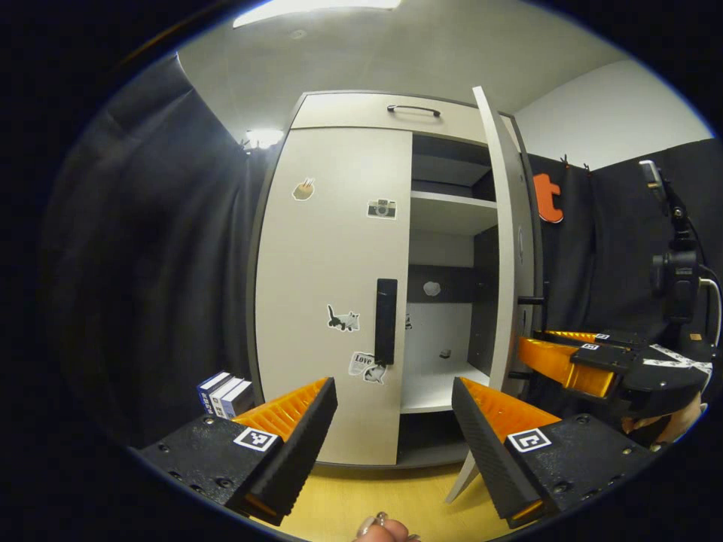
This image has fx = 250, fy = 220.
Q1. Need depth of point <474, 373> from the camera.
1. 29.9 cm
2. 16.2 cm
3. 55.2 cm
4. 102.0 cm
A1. 3. 55.2 cm

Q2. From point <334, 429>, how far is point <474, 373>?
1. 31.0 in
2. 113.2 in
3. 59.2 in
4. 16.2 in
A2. 4. 16.2 in

